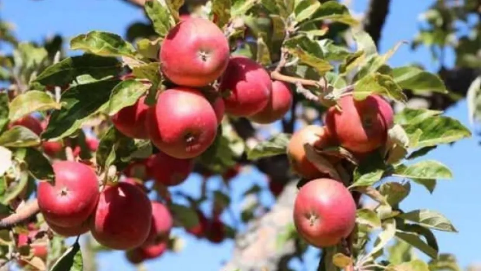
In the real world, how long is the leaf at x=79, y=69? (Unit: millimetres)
Probably 89 millimetres.

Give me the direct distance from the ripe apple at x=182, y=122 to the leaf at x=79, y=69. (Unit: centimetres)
About 15.3 centimetres apart.

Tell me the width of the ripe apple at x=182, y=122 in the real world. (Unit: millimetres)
I'd say 71 millimetres.

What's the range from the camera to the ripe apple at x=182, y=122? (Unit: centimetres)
Close to 123.7 centimetres.

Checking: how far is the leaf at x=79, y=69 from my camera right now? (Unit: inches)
Looks like 52.3 inches.

